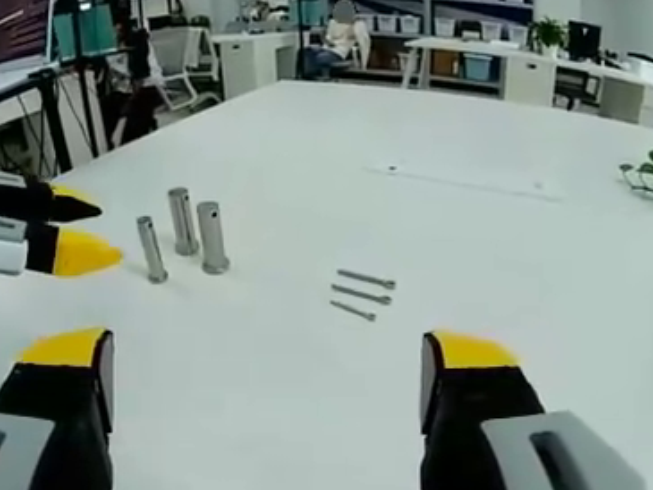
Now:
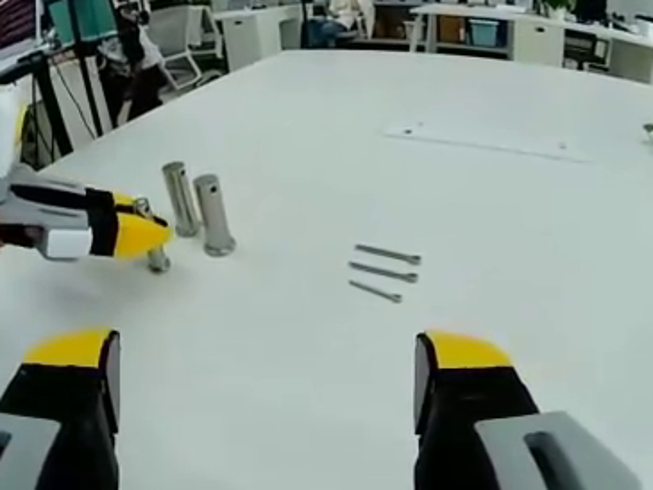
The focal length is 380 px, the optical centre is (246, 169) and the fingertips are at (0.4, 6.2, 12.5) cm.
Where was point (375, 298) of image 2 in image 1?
[353, 316]
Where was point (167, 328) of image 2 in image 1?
[163, 338]
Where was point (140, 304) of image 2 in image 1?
[138, 313]
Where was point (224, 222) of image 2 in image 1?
[221, 244]
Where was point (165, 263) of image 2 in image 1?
[163, 276]
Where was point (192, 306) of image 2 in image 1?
[188, 319]
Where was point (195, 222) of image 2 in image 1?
[194, 242]
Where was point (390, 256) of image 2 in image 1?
[368, 281]
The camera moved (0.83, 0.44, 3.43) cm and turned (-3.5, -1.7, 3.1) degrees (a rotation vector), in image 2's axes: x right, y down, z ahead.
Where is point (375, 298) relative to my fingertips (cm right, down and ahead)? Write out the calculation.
In image 1: (353, 316)
Lens distortion: too large to triangulate
Depth: about 23.5 cm
Right of the camera: about 8.7 cm
Down from the camera: about 8.7 cm
Offset = (right, down, depth) - fingertips = (8.7, 8.7, 23.5) - (0.4, 6.2, 12.5) = (8.3, 2.5, 11.0) cm
Is that point where the fingertips would close? no
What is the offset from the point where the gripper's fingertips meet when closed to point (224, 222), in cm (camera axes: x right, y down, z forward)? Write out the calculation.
In image 1: (221, 244)
Lens distortion: small
Without the rotation = (221, 244) rotated by (3.5, 1.7, -3.1) degrees = (236, 221)
Shift in x = 236 - 224 = 12 px
Pixels from centre = 236 - 246 = -10 px
Depth = (focal length * move right - pixels from centre * move ahead) / shift = (380 * 0.83 - (-10) * 3.43) / 12 = (315.4 - (-34.3)) / 12 = 349.7 / 12 = 29.1 cm
Right of the camera = (x - centre x) * depth / focal length = (224 - 246) * 29.1 / 380 = -1.7 cm
Down from the camera = (y - centre y) * depth / focal length = (222 - 169) * 29.1 / 380 = 4.1 cm
Offset = (right, down, depth) - fingertips = (-1.7, 4.1, 29.1) - (0.4, 6.2, 12.5) = (-2.1, -2.1, 16.6) cm
Is that point where the fingertips would close? no
